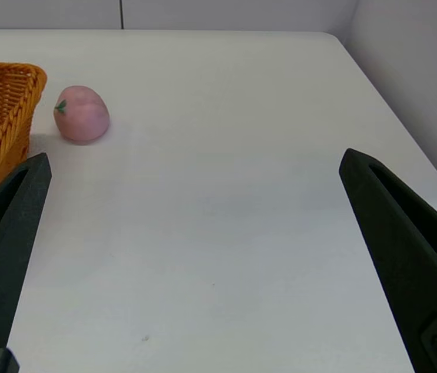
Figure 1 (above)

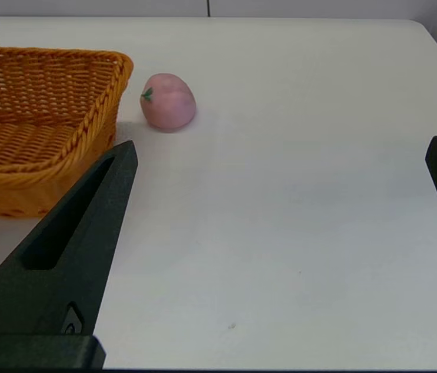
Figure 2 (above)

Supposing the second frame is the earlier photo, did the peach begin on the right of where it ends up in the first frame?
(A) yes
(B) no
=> (A) yes
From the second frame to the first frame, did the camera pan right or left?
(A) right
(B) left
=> (A) right
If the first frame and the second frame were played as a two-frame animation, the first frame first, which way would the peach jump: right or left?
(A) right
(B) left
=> (A) right
